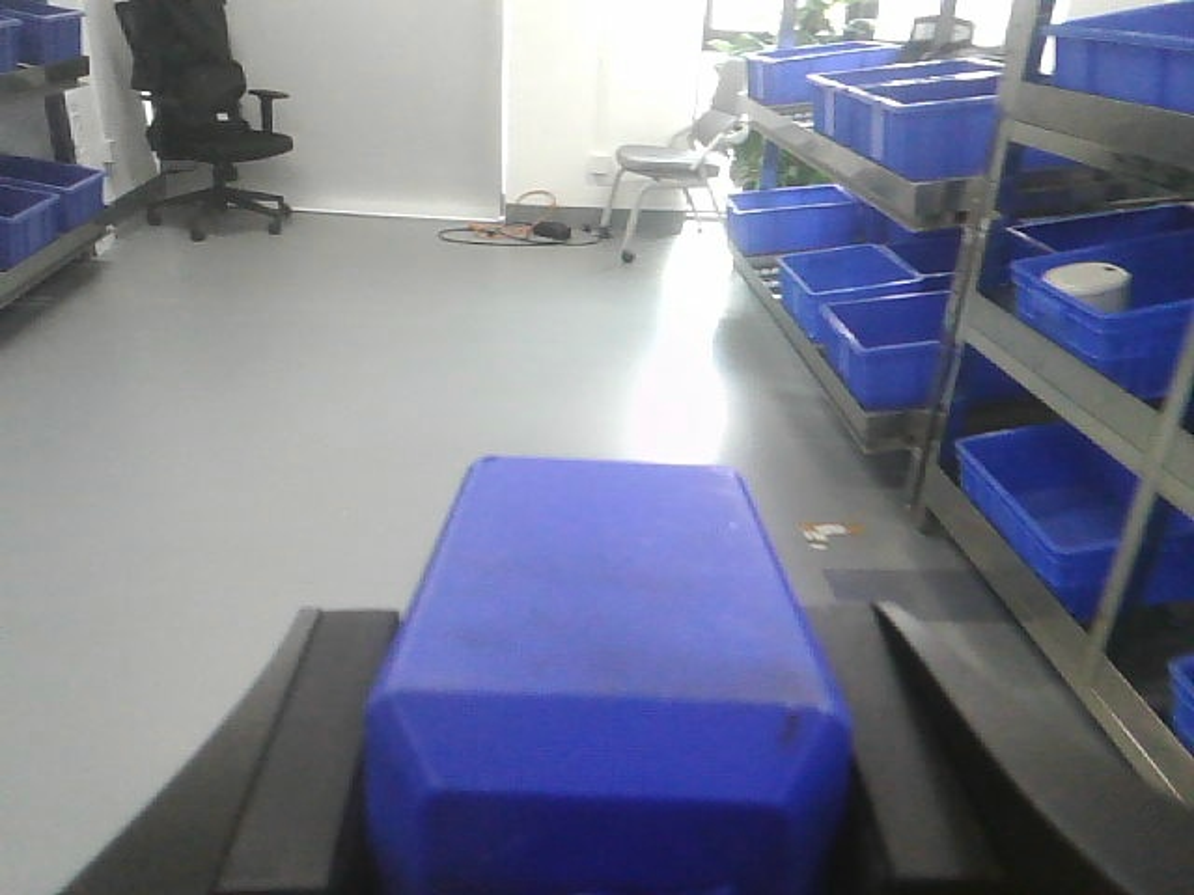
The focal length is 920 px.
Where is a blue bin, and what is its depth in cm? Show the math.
Pixel: (590, 726)
Endpoints: (379, 676), (831, 676)
Apparent size = 831 - 379 = 452 px
Actual size ≈ 3.8 cm
Depth = focal length * actual size / apparent size = 920 * 3.8 / 452 = 7.7 cm
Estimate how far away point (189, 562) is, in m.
1.83
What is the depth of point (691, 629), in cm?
8.4
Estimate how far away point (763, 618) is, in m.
0.09
